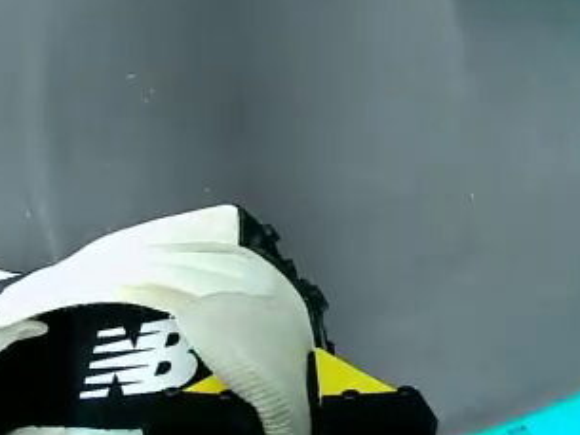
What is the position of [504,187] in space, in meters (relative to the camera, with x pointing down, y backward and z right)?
(-0.021, -0.261, 0.156)

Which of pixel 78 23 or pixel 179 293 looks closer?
pixel 179 293

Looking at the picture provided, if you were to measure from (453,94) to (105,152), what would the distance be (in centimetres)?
23.3

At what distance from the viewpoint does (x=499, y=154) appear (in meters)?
0.256

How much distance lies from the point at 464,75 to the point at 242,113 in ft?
0.505

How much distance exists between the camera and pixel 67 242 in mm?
241

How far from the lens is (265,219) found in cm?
25.0

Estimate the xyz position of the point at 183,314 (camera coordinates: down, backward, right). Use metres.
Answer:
(0.025, -0.098, -0.027)

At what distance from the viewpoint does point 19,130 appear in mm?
225

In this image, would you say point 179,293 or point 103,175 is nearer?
point 179,293

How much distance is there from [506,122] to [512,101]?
1.7cm

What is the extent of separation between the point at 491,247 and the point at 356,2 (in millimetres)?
197

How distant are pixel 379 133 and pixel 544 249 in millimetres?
169

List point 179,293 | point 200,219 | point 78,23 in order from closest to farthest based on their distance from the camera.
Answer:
point 179,293 → point 200,219 → point 78,23

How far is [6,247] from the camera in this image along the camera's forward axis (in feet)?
0.778

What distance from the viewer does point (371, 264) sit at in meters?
0.262

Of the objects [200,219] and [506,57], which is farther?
[506,57]

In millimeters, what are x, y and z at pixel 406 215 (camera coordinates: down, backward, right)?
(-1, -258, 77)

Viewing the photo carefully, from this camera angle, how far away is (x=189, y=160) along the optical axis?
0.787 feet

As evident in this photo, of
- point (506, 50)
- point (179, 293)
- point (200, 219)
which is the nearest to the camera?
point (179, 293)

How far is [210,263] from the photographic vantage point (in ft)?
0.367

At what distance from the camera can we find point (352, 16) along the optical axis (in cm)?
23.2

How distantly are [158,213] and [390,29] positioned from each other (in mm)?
192
